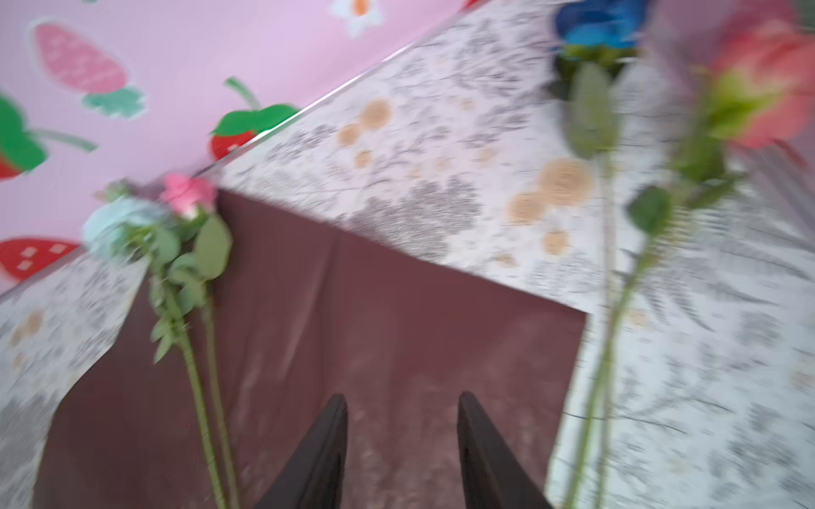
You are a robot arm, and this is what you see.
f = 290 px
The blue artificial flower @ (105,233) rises three inches from the tabletop.
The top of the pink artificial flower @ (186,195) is two inches above the tabletop.
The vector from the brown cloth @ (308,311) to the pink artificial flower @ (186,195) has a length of eight inches.
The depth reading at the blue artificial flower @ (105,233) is thirteen inches.
